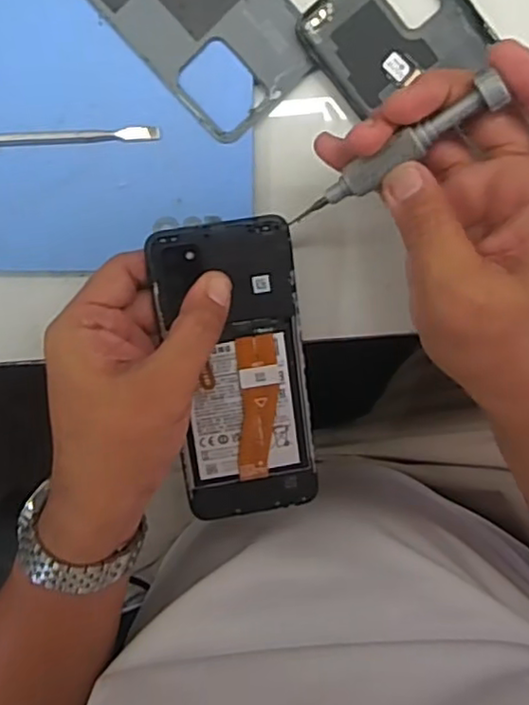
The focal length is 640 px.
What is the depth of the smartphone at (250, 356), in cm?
33.8
